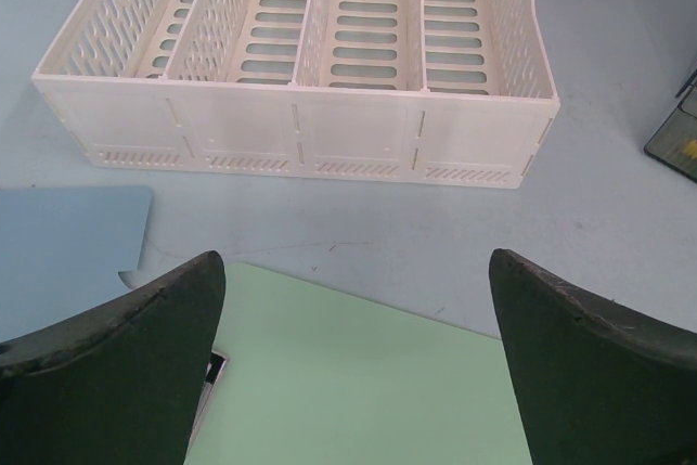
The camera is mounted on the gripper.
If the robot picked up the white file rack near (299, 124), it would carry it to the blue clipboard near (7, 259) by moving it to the left in the frame.
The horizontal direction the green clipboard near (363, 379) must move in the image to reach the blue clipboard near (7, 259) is left.
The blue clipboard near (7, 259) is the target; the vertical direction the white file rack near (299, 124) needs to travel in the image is down.
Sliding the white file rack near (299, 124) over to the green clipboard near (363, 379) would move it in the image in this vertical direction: down.
